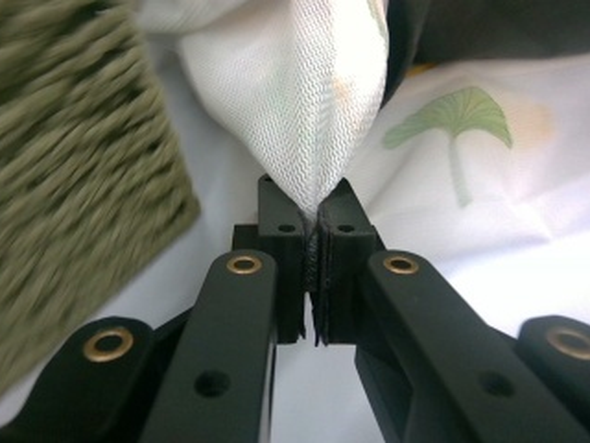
Depth comparison of the spot at pixel column 535, row 63 and the spot at pixel column 41, row 418: the farther is the spot at pixel column 535, row 63.
The camera is separated from the spot at pixel column 548, row 98 by eighteen centimetres.
The spot at pixel column 177, row 272 sits fourteen centimetres from the camera.
